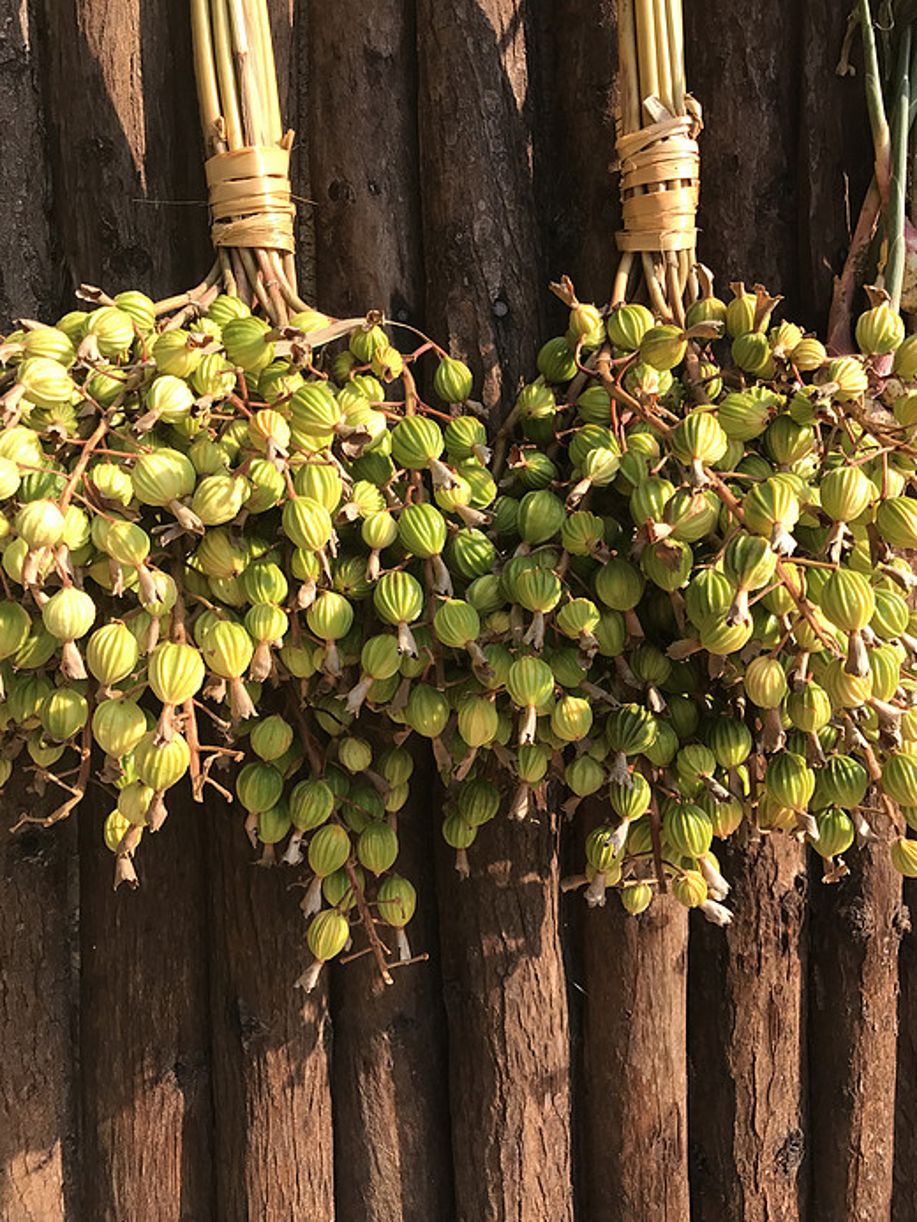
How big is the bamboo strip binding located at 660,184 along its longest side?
~5.5cm
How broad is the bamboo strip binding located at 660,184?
~2.8cm
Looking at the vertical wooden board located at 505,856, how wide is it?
~4.4cm
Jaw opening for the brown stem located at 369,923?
~0.3cm
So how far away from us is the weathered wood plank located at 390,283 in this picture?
~58.2cm
